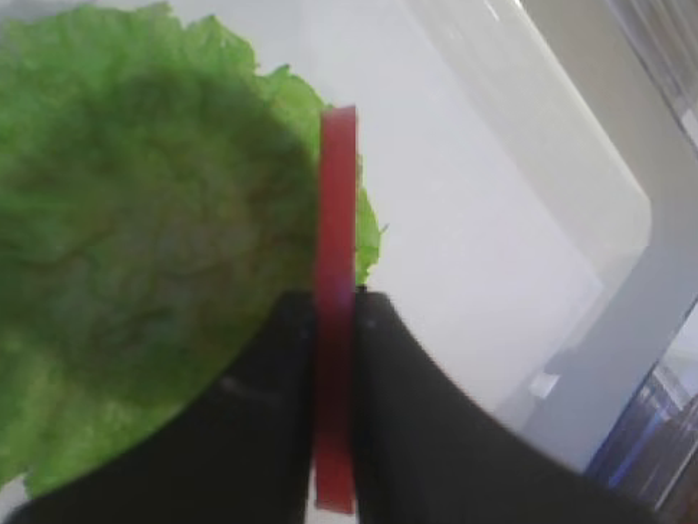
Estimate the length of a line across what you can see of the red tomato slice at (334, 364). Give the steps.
Physical span ~ 6.6 cm
Opposite edges: (334, 511), (335, 108)
Span in the image = sqrt((335 - 334)**2 + (511 - 108)**2) = 403 px
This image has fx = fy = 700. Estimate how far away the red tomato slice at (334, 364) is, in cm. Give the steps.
Depth = focal length * physical span / span in the image = 700 * 6.6 / 403 = 11.5 cm
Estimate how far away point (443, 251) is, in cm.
23.6
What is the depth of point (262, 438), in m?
0.072
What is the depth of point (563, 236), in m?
0.262
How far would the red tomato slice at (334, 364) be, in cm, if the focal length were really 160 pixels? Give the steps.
Depth = focal length * physical span / span in the image = 160 * 6.6 / 403 = 2.6 cm
